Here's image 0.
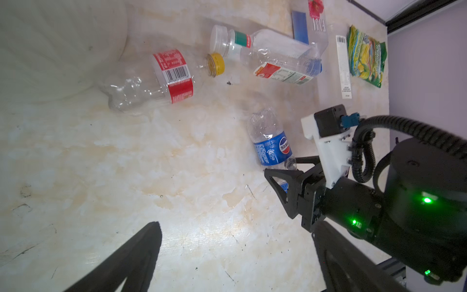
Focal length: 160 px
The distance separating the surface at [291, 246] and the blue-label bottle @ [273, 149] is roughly 22 centimeters.
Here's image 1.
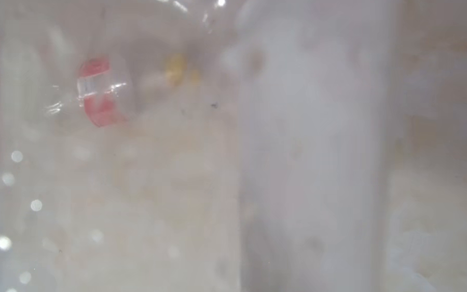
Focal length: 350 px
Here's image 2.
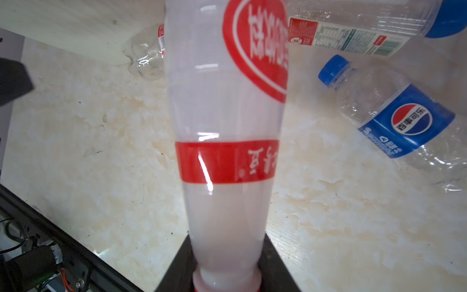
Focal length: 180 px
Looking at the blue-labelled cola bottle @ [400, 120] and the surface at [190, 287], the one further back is the blue-labelled cola bottle @ [400, 120].
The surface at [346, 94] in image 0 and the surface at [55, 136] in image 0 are 49 centimeters apart.
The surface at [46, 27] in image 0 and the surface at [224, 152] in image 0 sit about 23 centimeters from each other.
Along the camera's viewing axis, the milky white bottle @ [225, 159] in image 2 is 6 centimeters out.
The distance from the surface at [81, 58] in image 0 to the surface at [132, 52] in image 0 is 9 centimeters.
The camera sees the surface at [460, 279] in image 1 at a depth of 29 centimeters.
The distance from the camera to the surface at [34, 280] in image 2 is 31 centimeters.
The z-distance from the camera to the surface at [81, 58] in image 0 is 16 centimeters.
